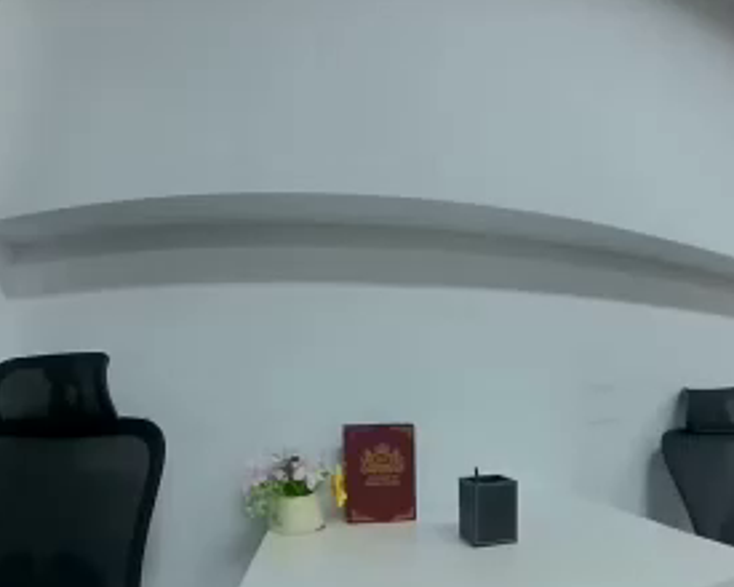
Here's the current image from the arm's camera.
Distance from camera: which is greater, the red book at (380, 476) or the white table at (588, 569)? red book
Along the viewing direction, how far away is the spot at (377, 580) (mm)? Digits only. 484
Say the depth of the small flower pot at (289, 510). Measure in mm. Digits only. 723
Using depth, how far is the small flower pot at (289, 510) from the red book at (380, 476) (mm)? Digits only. 211
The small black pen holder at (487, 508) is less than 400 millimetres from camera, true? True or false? false
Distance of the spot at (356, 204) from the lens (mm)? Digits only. 948
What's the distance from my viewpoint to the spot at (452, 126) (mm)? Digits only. 995
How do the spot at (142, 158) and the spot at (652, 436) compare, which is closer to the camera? spot at (142, 158)
